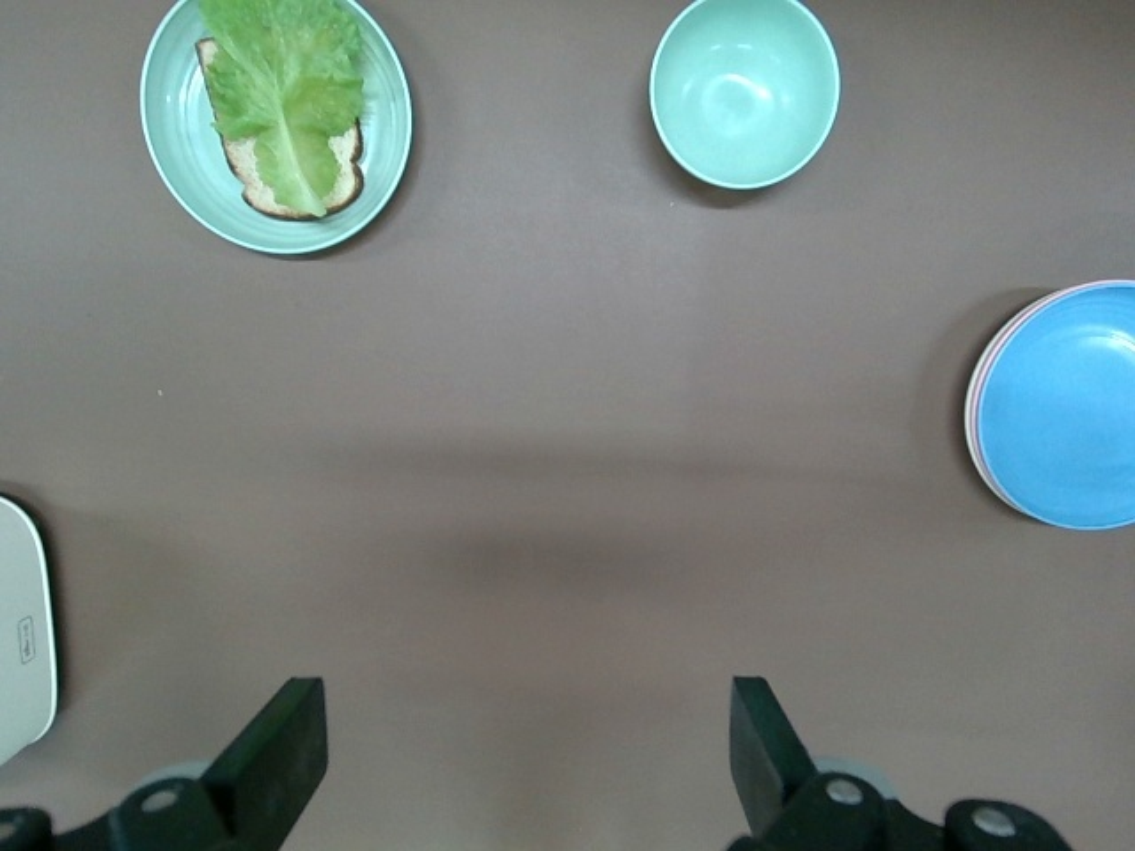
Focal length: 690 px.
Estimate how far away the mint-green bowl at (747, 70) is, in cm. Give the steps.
Actual size ~ 13.4 cm
Edge pixels: (649, 94), (837, 94)
Size in pixels = 837 - 649 = 188 px
Distance from the camera = focal length * actual size / size in pixels = 690 * 13.4 / 188 = 49.2 cm
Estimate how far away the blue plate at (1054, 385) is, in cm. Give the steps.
Actual size ~ 18.4 cm
Edge pixels: (1051, 296), (1051, 523)
Size in pixels = 523 - 296 = 227 px
Distance from the camera = focal length * actual size / size in pixels = 690 * 18.4 / 227 = 55.9 cm
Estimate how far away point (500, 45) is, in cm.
51.6
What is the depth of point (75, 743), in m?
0.615
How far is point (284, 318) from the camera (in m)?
0.550
